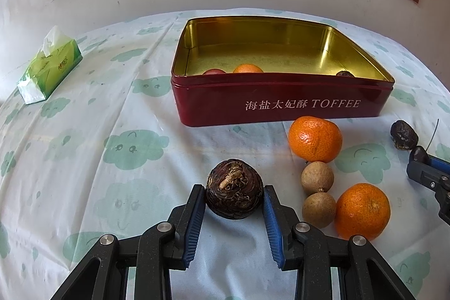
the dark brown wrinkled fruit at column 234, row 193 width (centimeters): 3.4
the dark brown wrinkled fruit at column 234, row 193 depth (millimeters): 107
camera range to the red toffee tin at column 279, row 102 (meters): 0.160
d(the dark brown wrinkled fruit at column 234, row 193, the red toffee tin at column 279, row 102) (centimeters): 8.9
